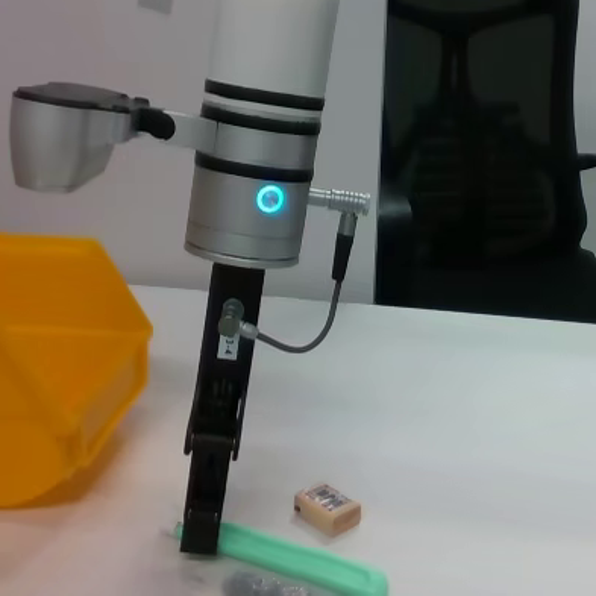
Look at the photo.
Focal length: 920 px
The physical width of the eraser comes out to 2 cm.
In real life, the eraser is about 3 cm long.
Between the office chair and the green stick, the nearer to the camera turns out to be the green stick.
